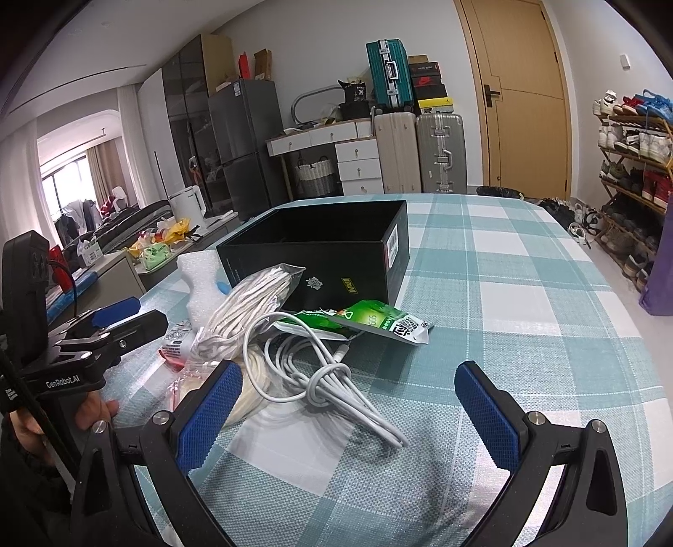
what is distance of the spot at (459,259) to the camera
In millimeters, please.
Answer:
291 mm or so.
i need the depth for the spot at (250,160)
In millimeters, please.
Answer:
Looks like 2069 mm.
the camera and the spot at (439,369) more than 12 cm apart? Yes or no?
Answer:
yes
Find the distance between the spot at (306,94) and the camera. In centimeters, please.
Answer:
Roughly 190.1 cm.
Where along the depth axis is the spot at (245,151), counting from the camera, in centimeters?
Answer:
The depth is 202.7 cm.
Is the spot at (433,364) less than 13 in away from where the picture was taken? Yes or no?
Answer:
yes
